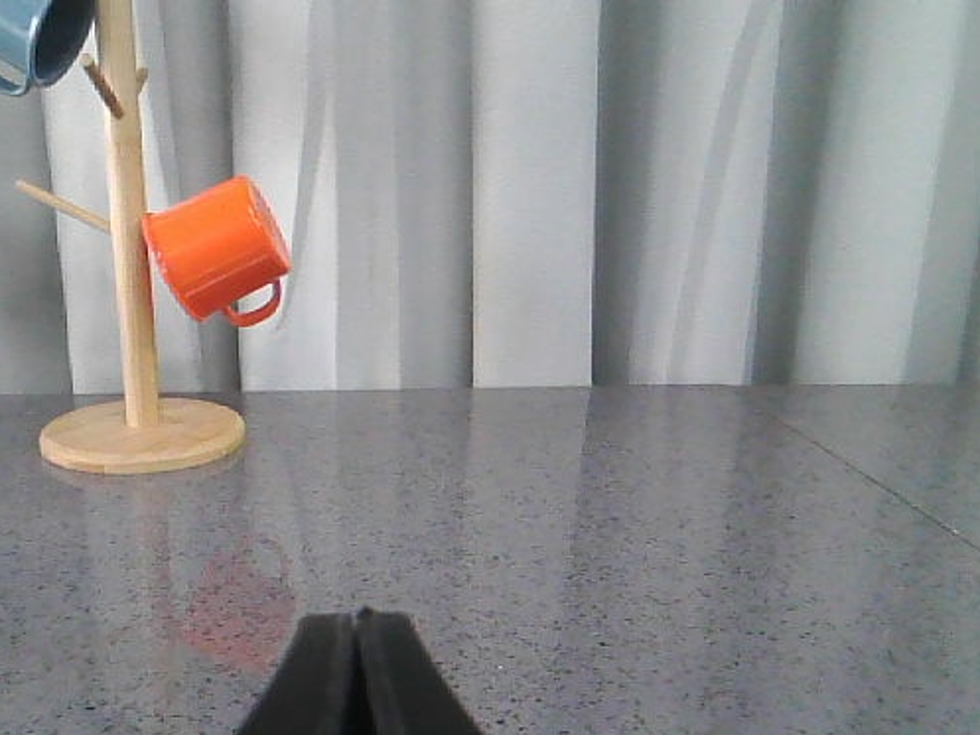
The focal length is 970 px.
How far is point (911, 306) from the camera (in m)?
0.73
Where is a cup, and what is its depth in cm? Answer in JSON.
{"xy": [219, 247], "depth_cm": 57.9}
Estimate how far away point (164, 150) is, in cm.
70.5
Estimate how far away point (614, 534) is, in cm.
49.6
